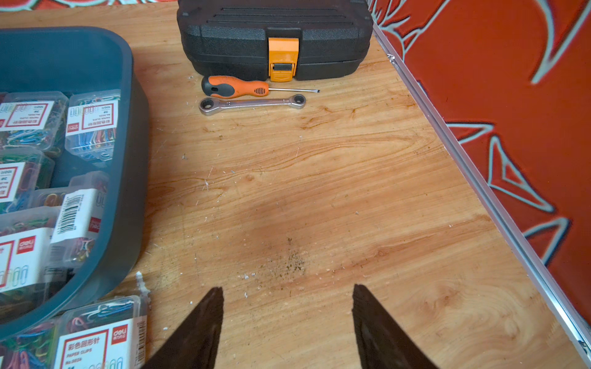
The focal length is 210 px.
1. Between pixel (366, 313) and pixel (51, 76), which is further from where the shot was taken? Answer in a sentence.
Depth comparison of pixel (51, 76) and pixel (366, 313): the farther is pixel (51, 76).
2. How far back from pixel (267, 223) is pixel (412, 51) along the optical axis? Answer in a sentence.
The depth of pixel (412, 51) exceeds that of pixel (267, 223) by 18.1 cm.
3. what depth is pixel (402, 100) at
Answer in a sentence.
Pixel (402, 100) has a depth from the camera of 30.9 cm.
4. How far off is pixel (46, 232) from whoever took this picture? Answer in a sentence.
The z-distance from the camera to pixel (46, 232) is 14.9 cm.
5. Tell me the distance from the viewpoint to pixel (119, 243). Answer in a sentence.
Measured from the camera, pixel (119, 243) is 15.2 cm away.
